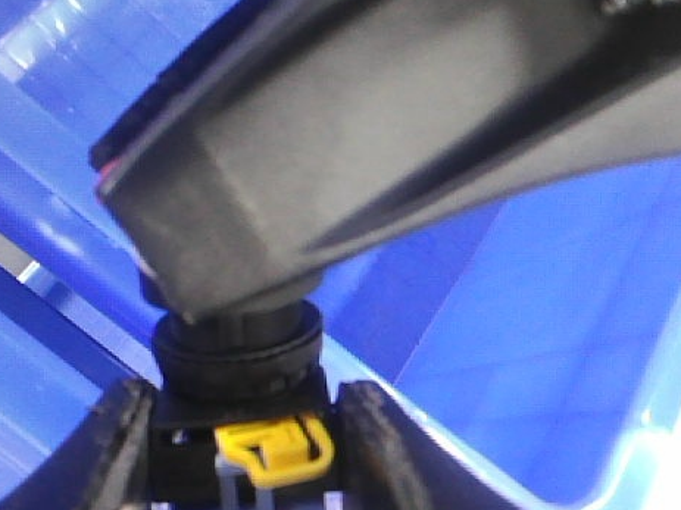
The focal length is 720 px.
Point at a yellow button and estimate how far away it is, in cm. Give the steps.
Location: (271, 449)
Opposite edges: (226, 459), (333, 446)
Span in pixels = sqrt((333 - 226)^2 + (459 - 446)^2) = 108 px
Actual span ≈ 1.5 cm
Depth = focal length * actual span / span in pixels = 720 * 1.5 / 108 = 10.0 cm
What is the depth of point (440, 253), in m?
0.382
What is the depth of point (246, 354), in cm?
10.6
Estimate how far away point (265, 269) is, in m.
0.094
